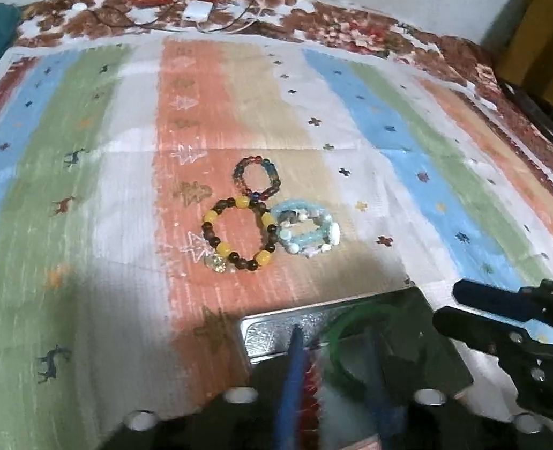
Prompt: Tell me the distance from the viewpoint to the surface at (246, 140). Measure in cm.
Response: That's 42.2 cm.

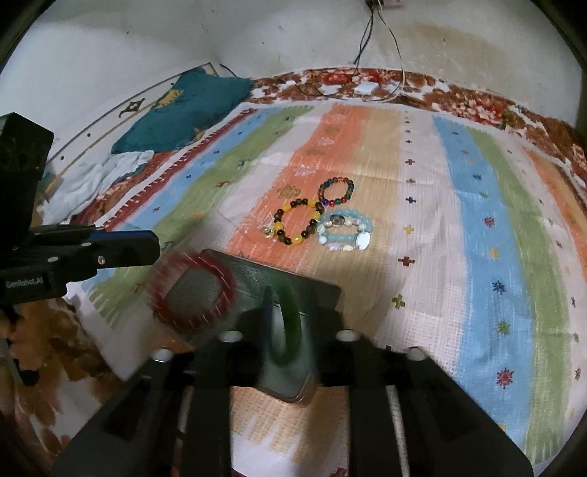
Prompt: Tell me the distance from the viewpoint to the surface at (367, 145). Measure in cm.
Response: That's 43.5 cm.

